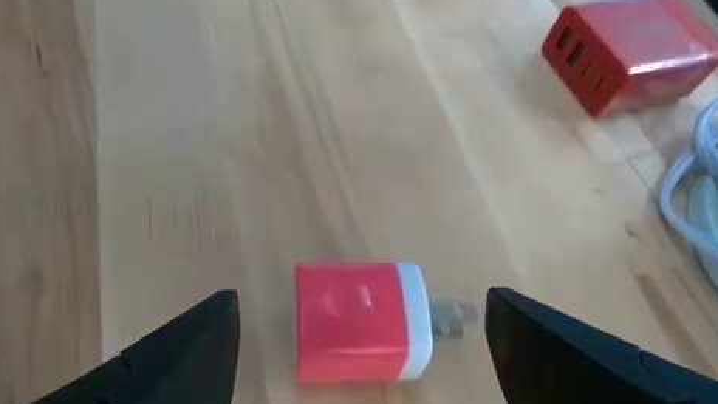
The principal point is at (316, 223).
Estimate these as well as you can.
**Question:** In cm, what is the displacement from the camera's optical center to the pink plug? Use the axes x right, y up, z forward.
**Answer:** (0.8, -2.5, 12.3)

